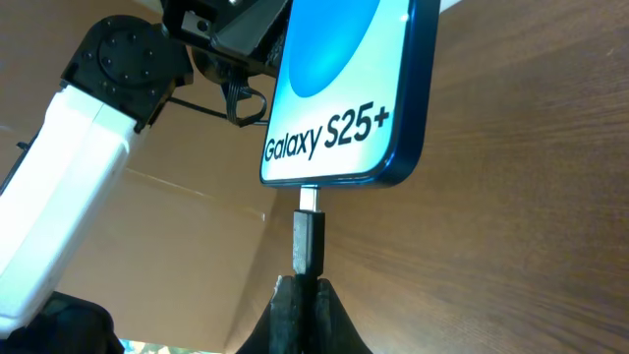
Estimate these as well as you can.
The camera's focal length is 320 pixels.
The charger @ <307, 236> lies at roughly 9.3 centimeters from the camera.
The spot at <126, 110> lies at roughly 23.0 centimeters from the camera.
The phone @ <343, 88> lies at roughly 8.3 centimeters from the camera.
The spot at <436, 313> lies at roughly 33.6 centimeters from the camera.
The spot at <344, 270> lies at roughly 51.4 centimeters from the camera.
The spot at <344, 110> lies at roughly 8.0 centimeters from the camera.
